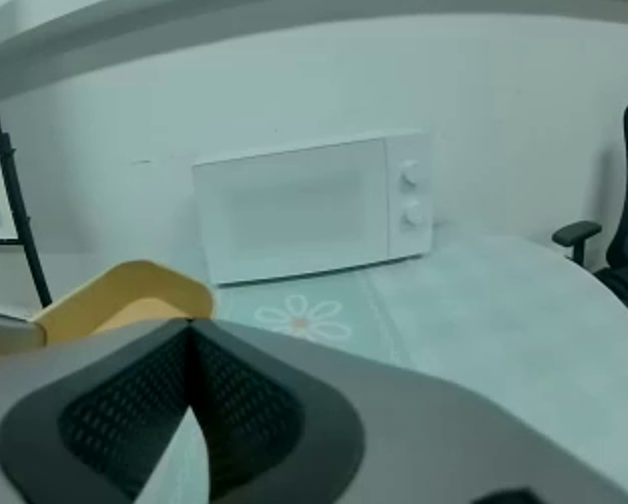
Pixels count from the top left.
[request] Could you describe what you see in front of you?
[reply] A microwave with two knobs stands on a table against a plain wall, and a flower design shows on the surface in front of it. A yellowish object sits to the left, and part of a chair is visible at the right edge. The gripper's fingers fill the lower part of the view.
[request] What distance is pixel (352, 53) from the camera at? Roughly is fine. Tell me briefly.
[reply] Around 80 cm.
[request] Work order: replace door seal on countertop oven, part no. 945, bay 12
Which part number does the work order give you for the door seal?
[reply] The part number is 945.
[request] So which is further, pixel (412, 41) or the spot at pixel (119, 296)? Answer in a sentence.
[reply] The farther one is pixel (412, 41).
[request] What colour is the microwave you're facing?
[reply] The microwave is white.
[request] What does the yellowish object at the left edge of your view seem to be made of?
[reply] Probably plastic
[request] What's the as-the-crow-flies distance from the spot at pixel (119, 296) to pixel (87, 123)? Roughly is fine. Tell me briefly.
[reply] Around 90 cm.
